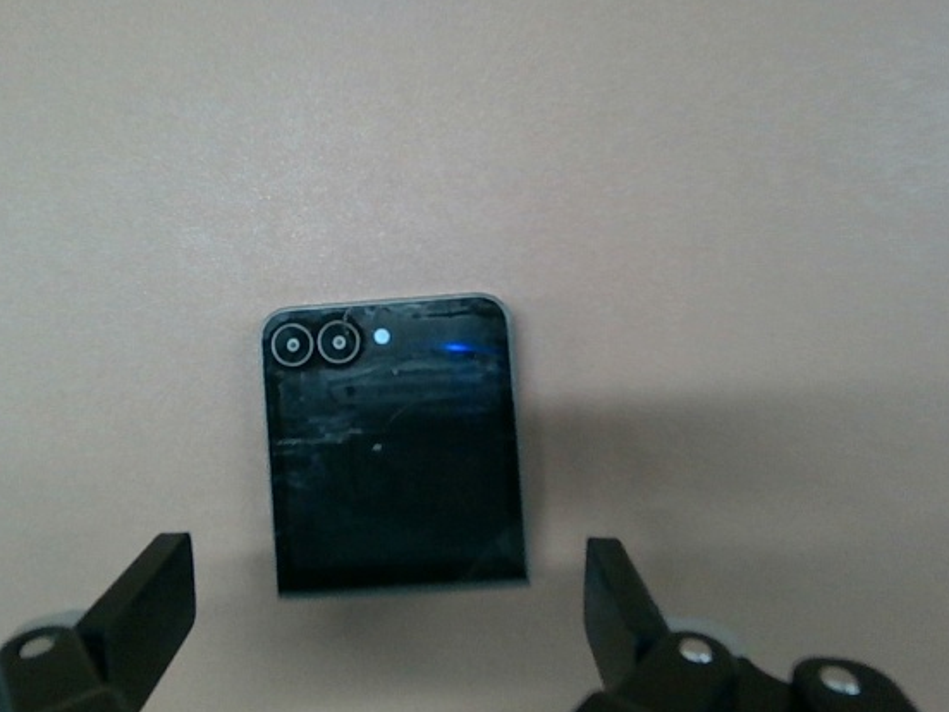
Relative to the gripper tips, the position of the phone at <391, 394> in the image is higher.
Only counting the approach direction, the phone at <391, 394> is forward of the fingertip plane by 1.3in.
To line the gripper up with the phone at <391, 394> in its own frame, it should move 0.1in to the left and 1.3in up.
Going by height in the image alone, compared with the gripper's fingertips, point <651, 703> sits lower.
